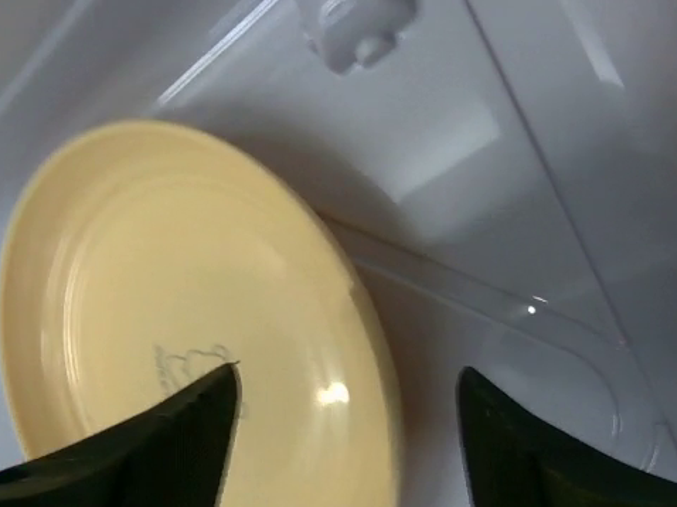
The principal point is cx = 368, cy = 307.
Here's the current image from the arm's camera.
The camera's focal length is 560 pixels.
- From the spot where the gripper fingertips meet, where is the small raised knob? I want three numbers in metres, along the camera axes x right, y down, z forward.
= (0.003, -0.103, 0.013)
